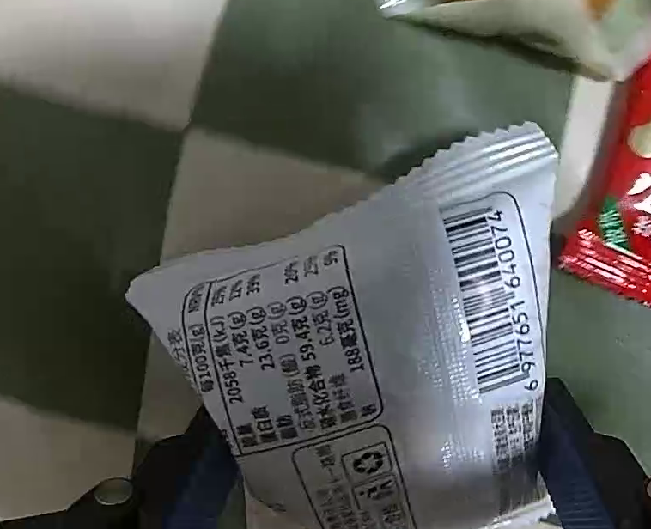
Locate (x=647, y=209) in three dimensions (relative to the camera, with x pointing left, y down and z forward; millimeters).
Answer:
(-66, -11, 94)

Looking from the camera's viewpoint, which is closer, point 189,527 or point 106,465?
point 189,527

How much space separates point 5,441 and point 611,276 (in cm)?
14.6

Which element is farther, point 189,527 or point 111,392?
point 111,392

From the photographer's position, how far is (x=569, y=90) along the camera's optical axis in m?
0.099

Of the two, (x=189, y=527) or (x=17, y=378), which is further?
(x=17, y=378)

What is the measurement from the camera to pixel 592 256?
0.098 meters

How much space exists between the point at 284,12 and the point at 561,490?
10.7 cm

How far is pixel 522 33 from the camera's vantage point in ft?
0.302

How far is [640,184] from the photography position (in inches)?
3.70

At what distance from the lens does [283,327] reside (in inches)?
3.60

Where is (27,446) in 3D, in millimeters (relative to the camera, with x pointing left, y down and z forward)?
(74, 44, 110)

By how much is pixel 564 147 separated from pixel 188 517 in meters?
0.102

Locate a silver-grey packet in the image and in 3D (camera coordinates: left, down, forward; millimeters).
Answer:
[374,352], at (-8, 15, 90)

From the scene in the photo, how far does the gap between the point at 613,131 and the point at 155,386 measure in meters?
0.114

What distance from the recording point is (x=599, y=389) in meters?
0.106

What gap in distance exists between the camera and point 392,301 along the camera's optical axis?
0.089m

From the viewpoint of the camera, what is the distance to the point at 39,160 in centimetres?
10.0
